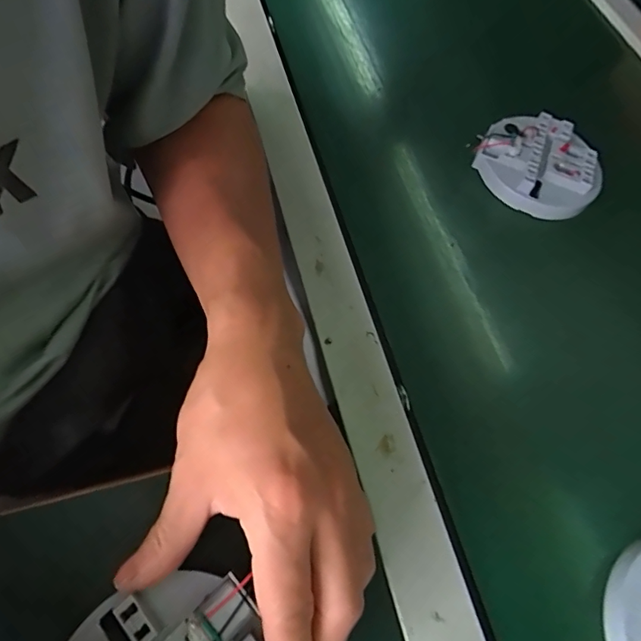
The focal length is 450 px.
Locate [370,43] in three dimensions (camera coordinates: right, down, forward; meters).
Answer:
(0.124, -0.687, 1.116)

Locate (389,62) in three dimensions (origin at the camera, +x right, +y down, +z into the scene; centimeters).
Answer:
(16.6, -61.8, 107.7)

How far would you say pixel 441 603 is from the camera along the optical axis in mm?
230

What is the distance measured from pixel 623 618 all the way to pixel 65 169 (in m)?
0.365

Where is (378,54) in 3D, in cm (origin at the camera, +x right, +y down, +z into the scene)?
(14.5, -66.4, 112.4)

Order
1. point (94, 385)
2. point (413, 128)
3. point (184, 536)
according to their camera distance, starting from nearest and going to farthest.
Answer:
point (184, 536)
point (94, 385)
point (413, 128)

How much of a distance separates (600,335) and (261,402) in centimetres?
67.0

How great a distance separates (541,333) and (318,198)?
0.579 meters

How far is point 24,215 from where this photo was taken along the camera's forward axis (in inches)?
8.57

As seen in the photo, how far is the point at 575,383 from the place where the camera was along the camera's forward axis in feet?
2.610

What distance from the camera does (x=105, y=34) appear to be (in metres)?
0.212

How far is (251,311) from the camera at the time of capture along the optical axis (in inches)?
9.04

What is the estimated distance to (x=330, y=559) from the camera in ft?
0.631

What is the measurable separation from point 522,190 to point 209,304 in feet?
0.878

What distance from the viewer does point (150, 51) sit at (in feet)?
0.751

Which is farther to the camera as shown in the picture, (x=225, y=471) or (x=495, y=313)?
(x=495, y=313)

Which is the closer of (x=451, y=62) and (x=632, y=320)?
(x=632, y=320)

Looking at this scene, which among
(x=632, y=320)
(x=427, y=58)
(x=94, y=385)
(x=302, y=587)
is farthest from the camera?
(x=427, y=58)

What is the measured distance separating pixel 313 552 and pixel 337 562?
0.041ft

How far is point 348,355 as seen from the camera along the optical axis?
0.290 m

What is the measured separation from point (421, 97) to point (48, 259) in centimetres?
101.4

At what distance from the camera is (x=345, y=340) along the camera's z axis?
0.293 m

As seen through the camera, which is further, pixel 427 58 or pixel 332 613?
pixel 427 58
